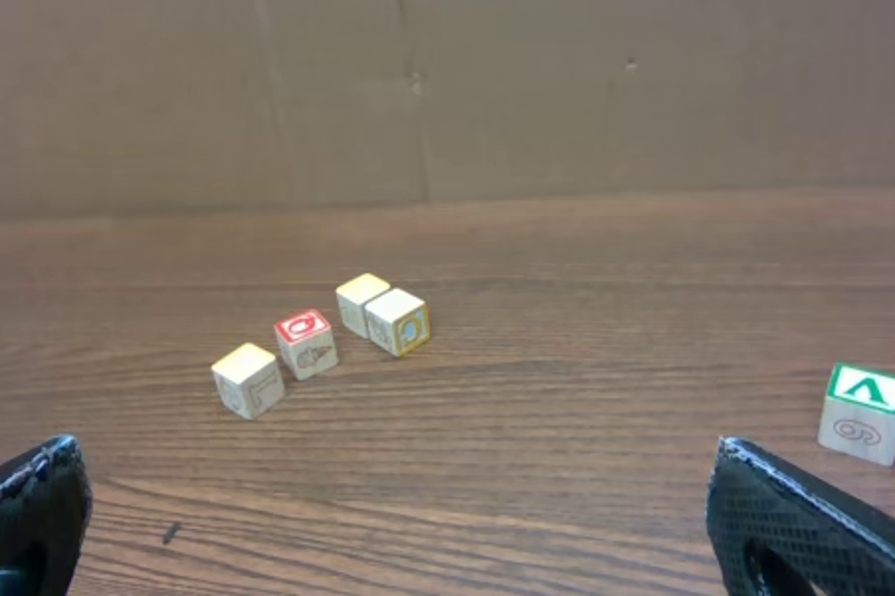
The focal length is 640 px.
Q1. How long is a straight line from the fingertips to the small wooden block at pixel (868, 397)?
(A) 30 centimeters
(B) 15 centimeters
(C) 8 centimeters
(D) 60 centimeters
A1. A

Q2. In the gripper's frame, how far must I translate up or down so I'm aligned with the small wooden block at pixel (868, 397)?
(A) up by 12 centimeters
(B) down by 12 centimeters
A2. B

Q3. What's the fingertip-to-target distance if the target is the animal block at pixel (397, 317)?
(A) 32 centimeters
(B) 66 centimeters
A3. A

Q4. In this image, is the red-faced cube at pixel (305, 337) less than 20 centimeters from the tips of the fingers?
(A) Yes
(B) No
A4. B

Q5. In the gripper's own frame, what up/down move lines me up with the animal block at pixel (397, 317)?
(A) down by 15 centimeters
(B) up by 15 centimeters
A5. A

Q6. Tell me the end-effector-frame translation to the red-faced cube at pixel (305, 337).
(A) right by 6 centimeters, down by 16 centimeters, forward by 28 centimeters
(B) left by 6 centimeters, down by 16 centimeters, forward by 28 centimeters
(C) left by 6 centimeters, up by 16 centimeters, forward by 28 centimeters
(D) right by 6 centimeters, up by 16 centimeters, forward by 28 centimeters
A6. B

